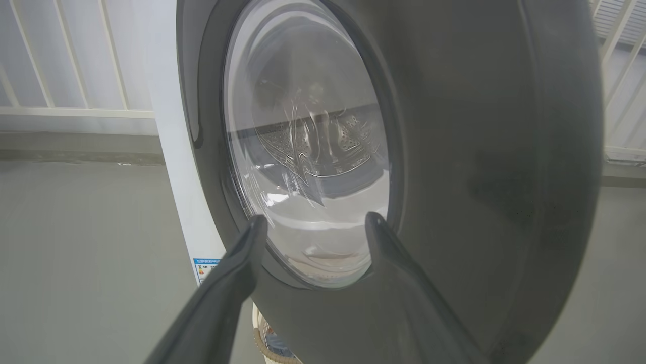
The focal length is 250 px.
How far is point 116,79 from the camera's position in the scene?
1.032m

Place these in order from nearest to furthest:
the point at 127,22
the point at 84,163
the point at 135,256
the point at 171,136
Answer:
1. the point at 171,136
2. the point at 135,256
3. the point at 127,22
4. the point at 84,163

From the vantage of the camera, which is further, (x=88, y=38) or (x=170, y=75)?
(x=88, y=38)

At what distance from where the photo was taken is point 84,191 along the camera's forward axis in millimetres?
965

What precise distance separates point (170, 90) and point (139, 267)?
558 mm

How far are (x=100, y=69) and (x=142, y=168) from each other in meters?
0.440

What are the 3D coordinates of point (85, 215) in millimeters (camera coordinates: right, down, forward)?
(-817, 143, 847)

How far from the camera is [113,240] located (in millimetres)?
760

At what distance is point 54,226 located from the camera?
2.556 ft

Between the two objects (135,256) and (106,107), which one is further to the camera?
(106,107)

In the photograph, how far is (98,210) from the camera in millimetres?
878

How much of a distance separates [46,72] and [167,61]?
1123 mm

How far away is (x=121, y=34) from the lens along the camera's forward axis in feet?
3.123

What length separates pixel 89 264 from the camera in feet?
2.220

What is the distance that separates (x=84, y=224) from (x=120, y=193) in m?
0.193

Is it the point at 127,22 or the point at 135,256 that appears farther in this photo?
the point at 127,22

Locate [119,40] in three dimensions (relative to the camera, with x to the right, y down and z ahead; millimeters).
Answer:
(-791, -527, 960)

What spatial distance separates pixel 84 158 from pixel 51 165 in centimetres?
14.3

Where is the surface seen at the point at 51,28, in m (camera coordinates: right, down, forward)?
(-1.039, -0.562, 0.903)

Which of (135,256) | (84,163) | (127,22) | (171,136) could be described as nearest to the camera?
(171,136)

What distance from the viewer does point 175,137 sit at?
0.425 m

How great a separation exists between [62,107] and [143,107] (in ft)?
1.146

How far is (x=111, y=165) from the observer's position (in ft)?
3.759
